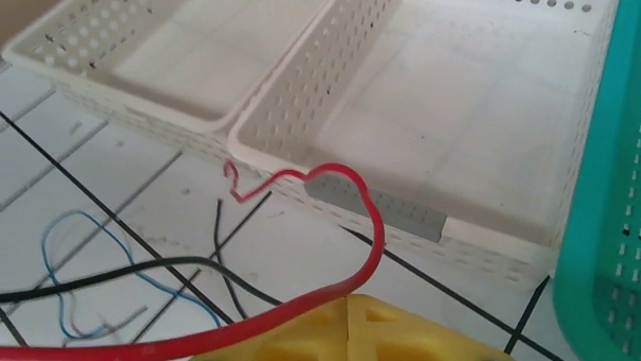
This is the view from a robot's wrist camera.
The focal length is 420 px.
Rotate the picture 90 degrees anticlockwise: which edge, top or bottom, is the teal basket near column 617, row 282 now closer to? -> Top.
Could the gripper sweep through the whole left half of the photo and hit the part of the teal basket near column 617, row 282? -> No.
